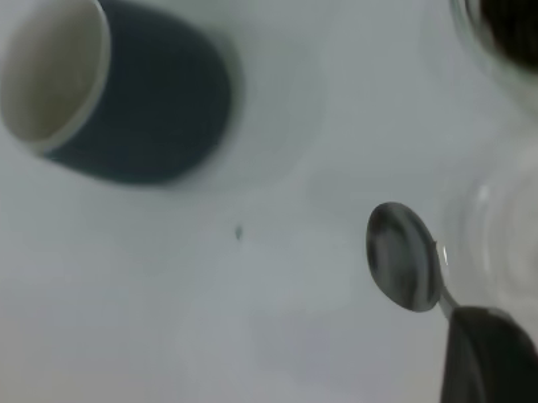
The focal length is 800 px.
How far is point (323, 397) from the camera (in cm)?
34.1
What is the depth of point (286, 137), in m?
0.378
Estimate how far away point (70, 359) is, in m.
0.442
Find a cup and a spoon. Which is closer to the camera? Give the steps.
Cup: pixel (113, 90), depth ≈ 33.6 cm
Spoon: pixel (402, 256), depth ≈ 19.9 cm
Comparison: 19.9 < 33.6
Answer: spoon
